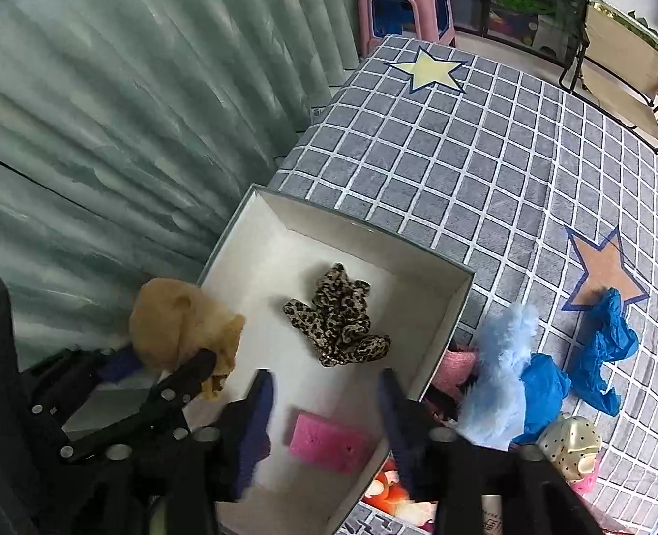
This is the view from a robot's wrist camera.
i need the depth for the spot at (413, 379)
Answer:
Approx. 10.6 inches.
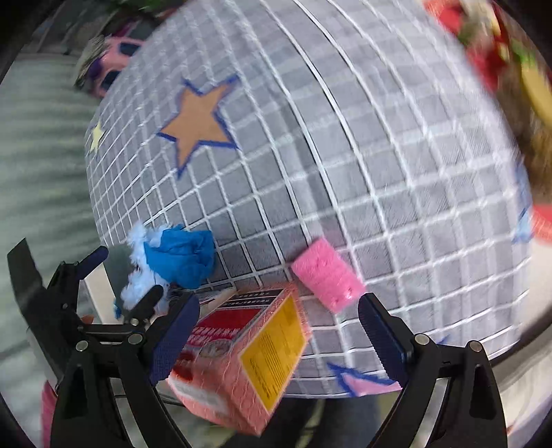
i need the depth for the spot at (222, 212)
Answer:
Approx. 9.7 inches.
